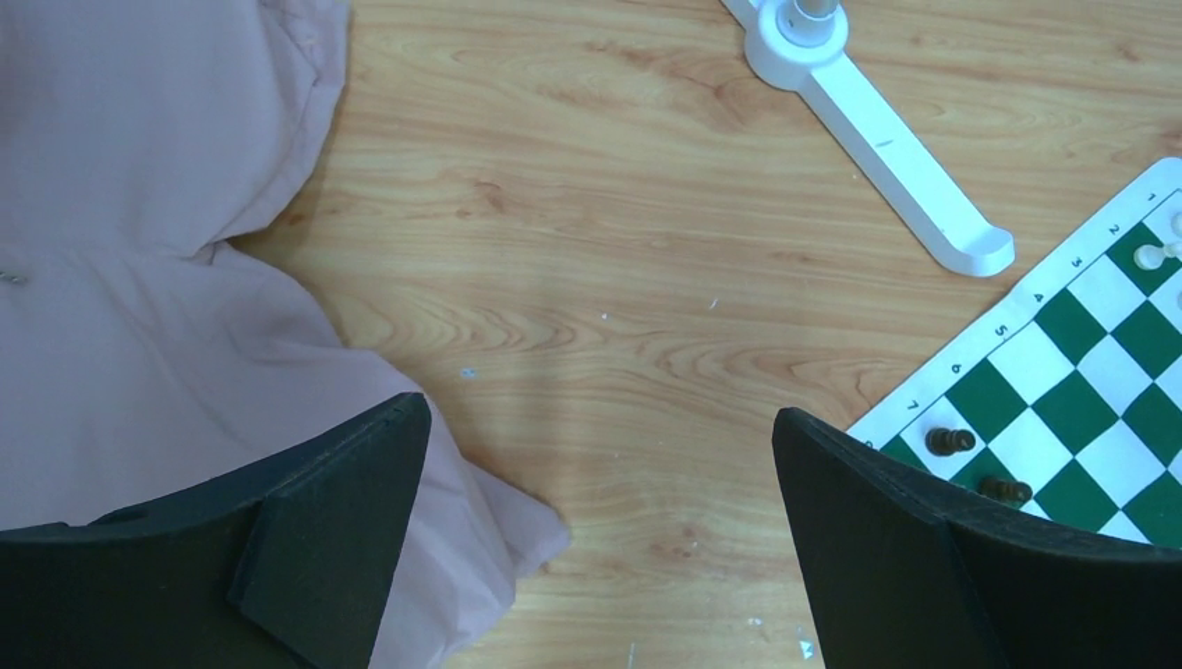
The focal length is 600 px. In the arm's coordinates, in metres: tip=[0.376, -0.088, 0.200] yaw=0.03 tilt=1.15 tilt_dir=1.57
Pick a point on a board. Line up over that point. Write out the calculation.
Board: pixel (1053, 379)
Going straight down, the gripper lands at: (581, 467)
Gap right in the image ≈ 0.279 m
Gap up in the image ≈ 0.056 m
Image right, in the arm's axes = (cos(yaw), sin(yaw)) = (cos(0.03), sin(0.03)) = (1.000, 0.030)
Image up, in the arm's axes = (-sin(yaw), cos(yaw)) = (-0.030, 1.000)
Move = gap right × image right + gap up × image up = 0.279 × (1.000, 0.030) + 0.056 × (-0.030, 1.000) = (0.277, 0.064) m
New position = tip + move = (0.376, -0.088) + (0.277, 0.064) = (0.653, -0.024) m
Distance to move = √(0.277² + 0.064²) = 0.284 m
Already lined up (within 0.02 m)? 0.284 ≥ 0.02, so no
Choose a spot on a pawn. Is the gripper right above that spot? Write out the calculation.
Pawn: pixel (945, 439)
Going straight down, the gripper lands at: (581, 467)
Gap right in the image ≈ 0.200 m
Gap up in the image ≈ 0.018 m
Image right, in the arm's axes = (cos(yaw), sin(yaw)) = (cos(0.03), sin(0.03)) = (1.000, 0.030)
Image up, in the arm's axes = (-sin(yaw), cos(yaw)) = (-0.030, 1.000)
Move = gap right × image right + gap up × image up = 0.200 × (1.000, 0.030) + 0.018 × (-0.030, 1.000) = (0.199, 0.024) m
New position = tip + move = (0.376, -0.088) + (0.199, 0.024) = (0.575, -0.064) m
Distance to move = √(0.199² + 0.024²) = 0.200 m
Lined up (within 0.02 m)? 0.200 ≥ 0.02, so no
